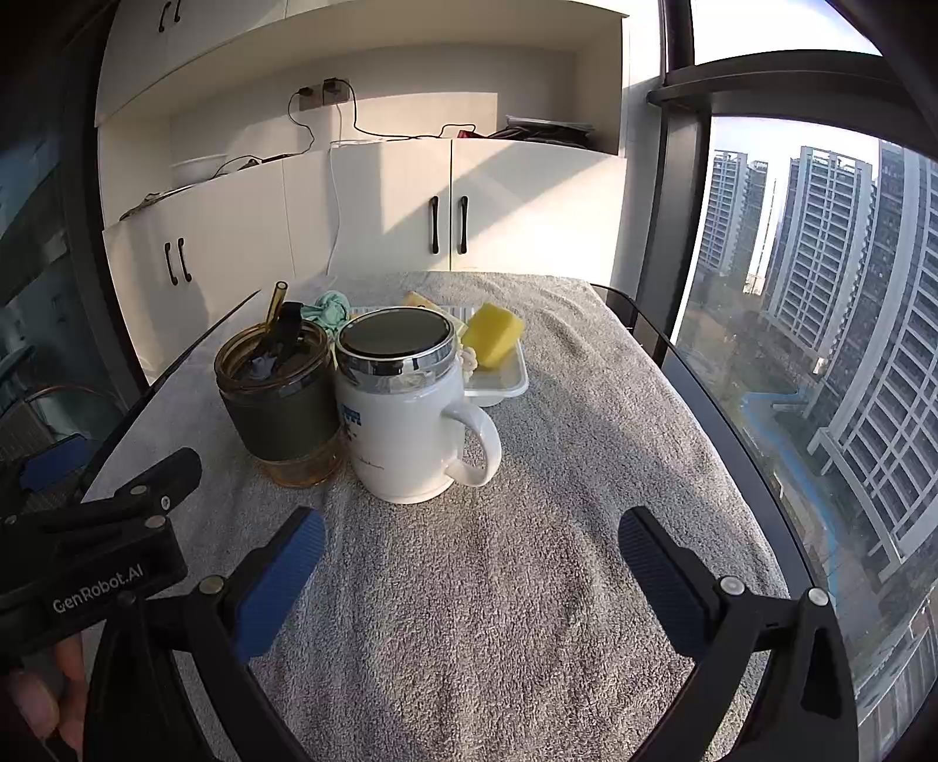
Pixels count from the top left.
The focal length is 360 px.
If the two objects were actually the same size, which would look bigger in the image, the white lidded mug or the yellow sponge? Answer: the white lidded mug
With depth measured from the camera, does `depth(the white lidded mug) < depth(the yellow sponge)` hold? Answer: yes
